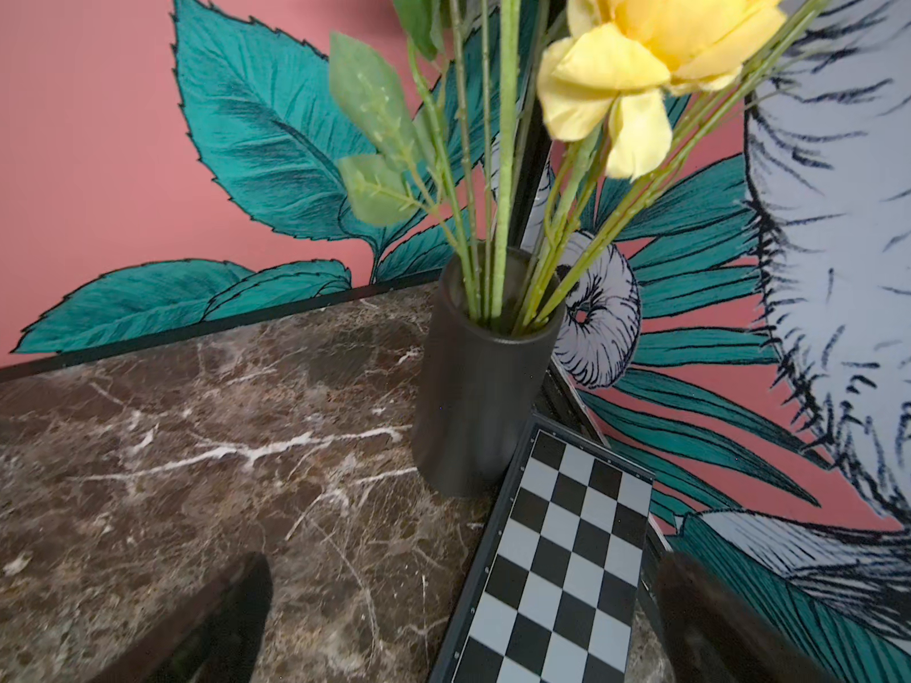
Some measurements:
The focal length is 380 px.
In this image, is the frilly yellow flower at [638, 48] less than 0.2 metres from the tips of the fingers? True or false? True
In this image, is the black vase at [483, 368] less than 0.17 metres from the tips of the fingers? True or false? True
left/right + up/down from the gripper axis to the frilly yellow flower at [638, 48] 0.049 metres to the right, 0.111 metres up
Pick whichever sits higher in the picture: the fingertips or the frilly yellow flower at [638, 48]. The frilly yellow flower at [638, 48]
